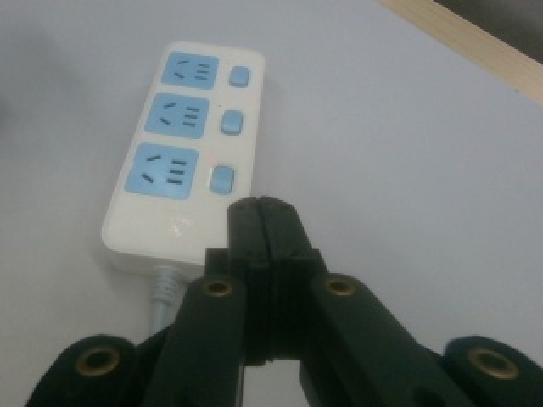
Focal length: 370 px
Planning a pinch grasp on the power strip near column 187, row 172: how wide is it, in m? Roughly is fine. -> 0.07 m, roughly.
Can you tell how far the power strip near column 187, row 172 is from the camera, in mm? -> About 199 mm from the camera.
